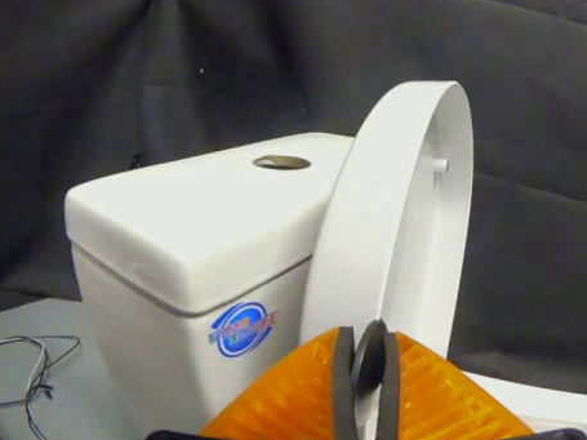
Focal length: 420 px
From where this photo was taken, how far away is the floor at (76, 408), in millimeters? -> 629 millimeters
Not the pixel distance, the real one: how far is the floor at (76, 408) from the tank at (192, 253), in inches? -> 27.8 inches
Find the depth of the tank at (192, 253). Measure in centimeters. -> 16.8 centimeters
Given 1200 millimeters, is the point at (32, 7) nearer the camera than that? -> yes
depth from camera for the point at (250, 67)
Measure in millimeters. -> 810 millimeters
